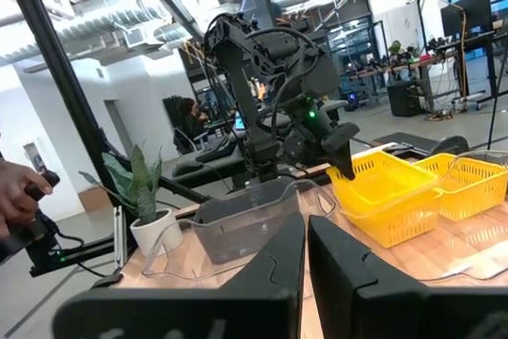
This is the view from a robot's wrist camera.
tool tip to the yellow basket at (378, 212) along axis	0.287 m
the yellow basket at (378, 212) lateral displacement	Right 0.128 m
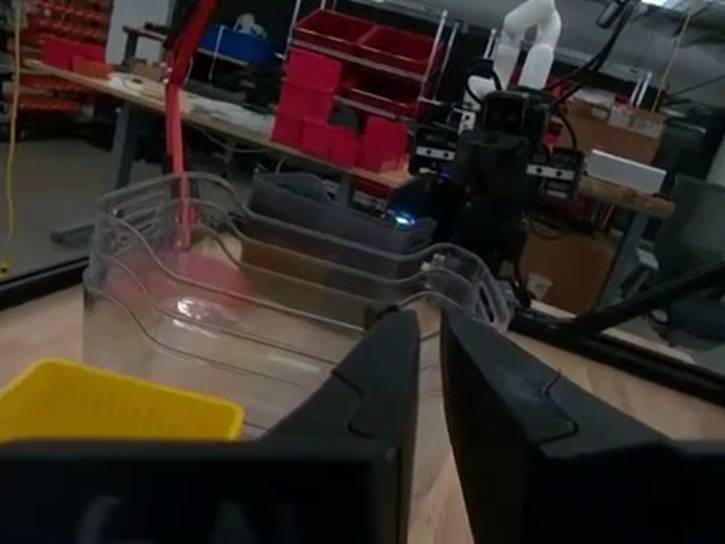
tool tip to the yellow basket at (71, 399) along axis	0.153 m
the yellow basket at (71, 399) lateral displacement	Left 0.178 m
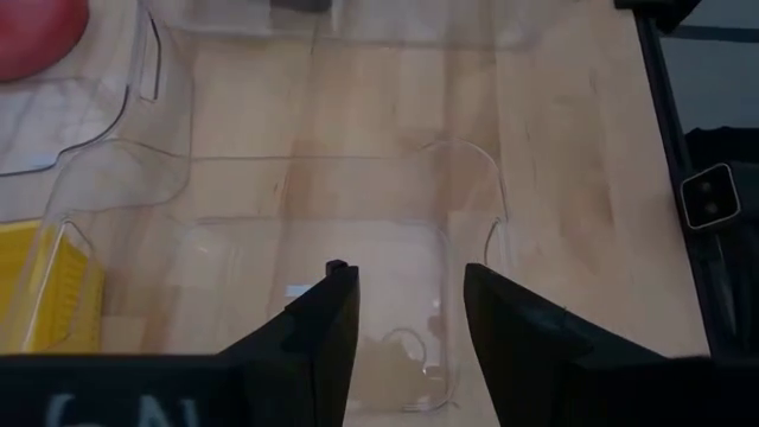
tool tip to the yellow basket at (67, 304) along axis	0.131 m
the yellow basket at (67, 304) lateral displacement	Left 0.230 m
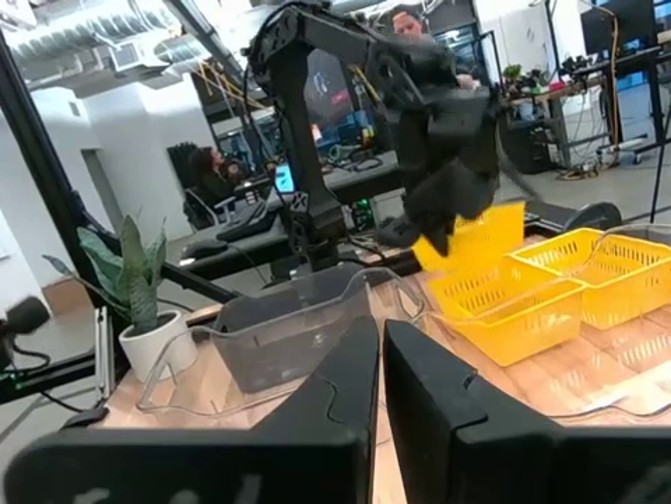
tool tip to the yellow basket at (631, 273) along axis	0.310 m
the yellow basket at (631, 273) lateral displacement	Right 0.272 m
